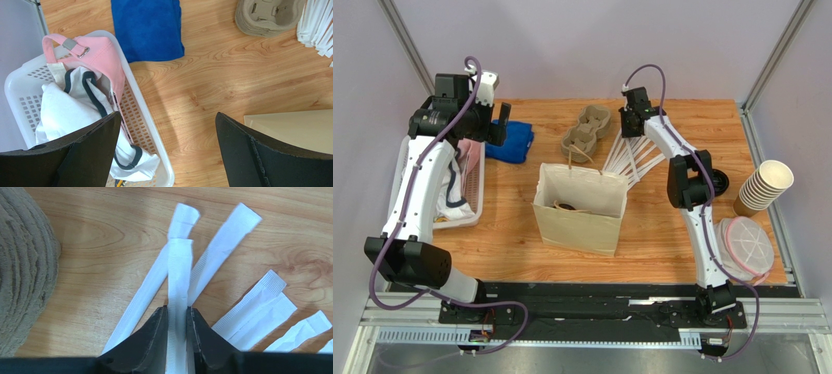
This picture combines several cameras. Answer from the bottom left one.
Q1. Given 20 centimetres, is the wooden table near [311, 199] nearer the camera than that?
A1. yes

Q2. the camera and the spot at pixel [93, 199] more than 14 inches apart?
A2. no

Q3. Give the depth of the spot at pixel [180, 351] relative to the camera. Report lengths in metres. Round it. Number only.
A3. 0.15

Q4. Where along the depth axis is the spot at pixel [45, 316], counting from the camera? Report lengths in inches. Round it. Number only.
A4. 7

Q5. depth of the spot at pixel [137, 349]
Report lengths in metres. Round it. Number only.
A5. 0.09

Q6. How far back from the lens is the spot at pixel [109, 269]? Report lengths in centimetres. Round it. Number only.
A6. 15

